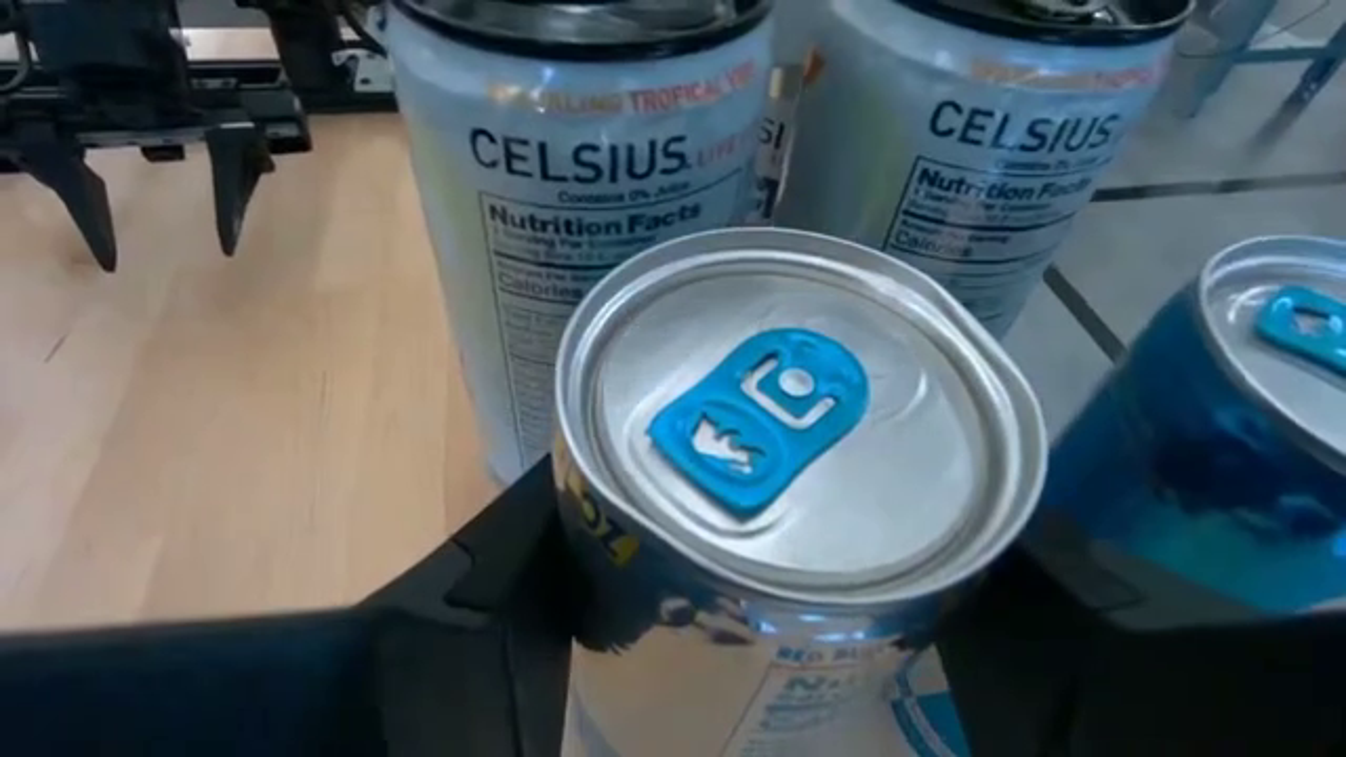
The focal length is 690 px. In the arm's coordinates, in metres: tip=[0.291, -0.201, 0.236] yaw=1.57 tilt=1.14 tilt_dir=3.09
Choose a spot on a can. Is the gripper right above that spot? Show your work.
Can: pixel (798, 423)
Where the gripper would land: (736, 493)
Error right in the picture ≈ 0.000 m
Error up in the picture ≈ -0.015 m (as if seen from straight overhead; perspective puts the point's pixel above the landing spot)
Picture right, in the arm's axes = (cos(yaw), sin(yaw)) = (cos(1.57), sin(1.57)) = (0.001, 1.000)
Picture up, in the arm's axes = (-sin(yaw), cos(yaw)) = (-1.000, 0.001)
Move = error right × picture right + error up × picture up = 0.000 × (0.001, 1.000) + (-0.015) × (-1.000, 0.001) = (0.015, 0.000) m
New position = tip + move = (0.291, -0.201) + (0.015, 0.000) = (0.306, -0.201) m
Length of the move = √(0.015² + 0.000²) = 0.015 m
Lined up (within 0.02 m)? 0.015 < 0.02, so yes
